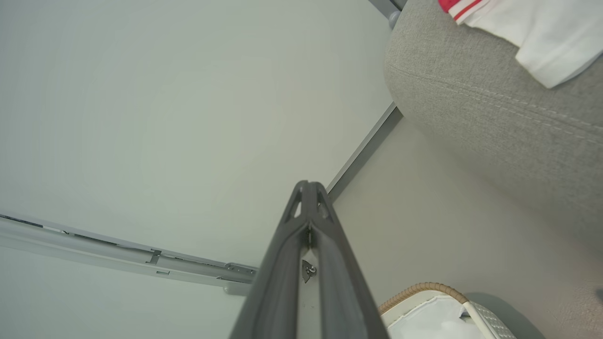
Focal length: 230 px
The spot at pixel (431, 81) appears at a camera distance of 9.7 in.
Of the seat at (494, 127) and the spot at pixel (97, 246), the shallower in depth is the seat at (494, 127).
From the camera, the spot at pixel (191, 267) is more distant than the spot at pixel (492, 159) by 23.0 in.
